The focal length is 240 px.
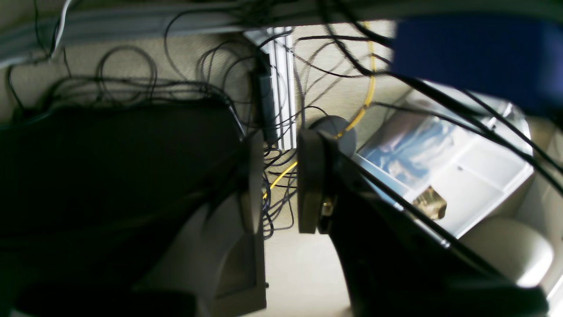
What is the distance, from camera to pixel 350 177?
0.285 ft

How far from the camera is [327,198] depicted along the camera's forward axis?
9.3 centimetres

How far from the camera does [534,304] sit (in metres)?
0.041

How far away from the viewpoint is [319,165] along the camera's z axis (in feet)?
0.300
